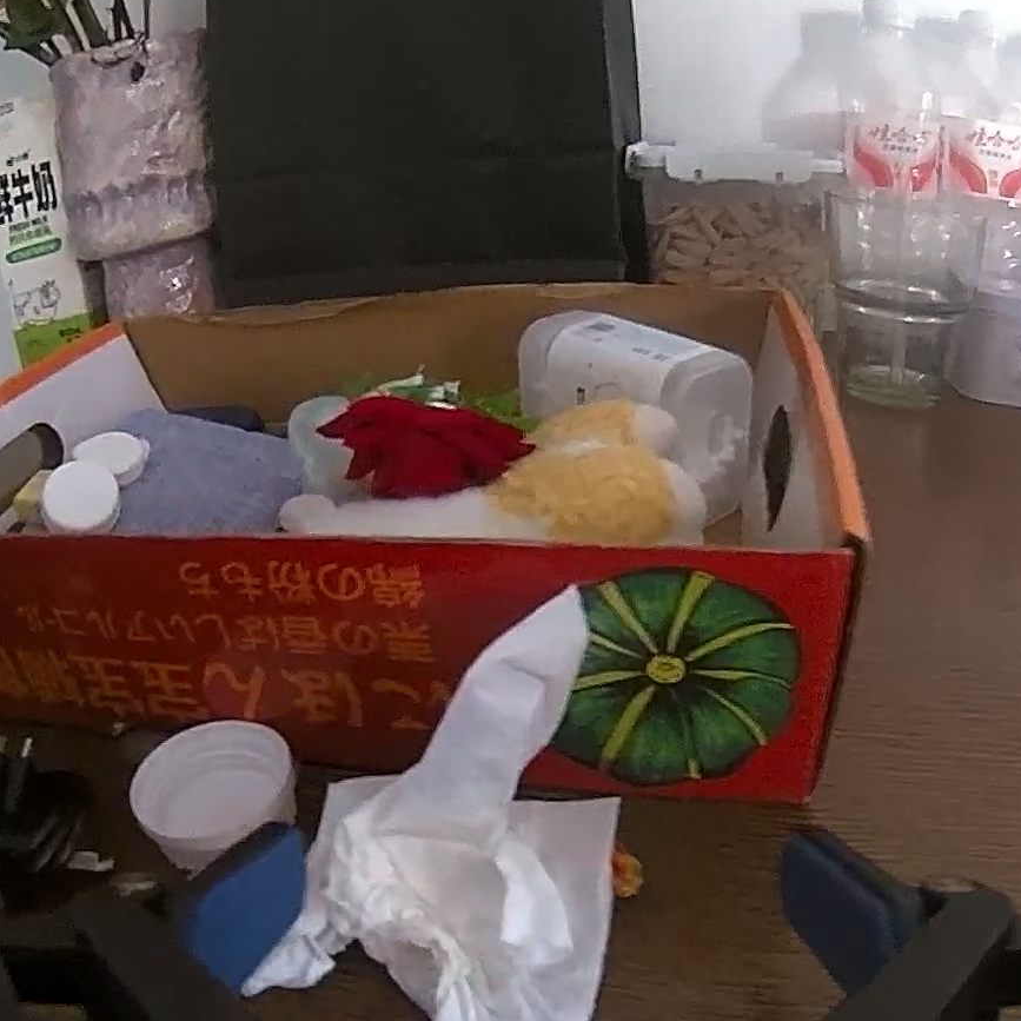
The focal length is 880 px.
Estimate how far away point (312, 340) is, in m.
0.388
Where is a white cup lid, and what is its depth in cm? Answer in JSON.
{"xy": [211, 793], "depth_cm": 19.7}
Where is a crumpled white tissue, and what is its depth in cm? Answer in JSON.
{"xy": [476, 899], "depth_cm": 16.1}
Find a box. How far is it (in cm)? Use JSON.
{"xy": [370, 640], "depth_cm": 19.1}
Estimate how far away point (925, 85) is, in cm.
41.7
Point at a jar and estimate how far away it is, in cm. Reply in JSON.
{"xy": [729, 233], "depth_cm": 43.6}
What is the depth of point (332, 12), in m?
0.405
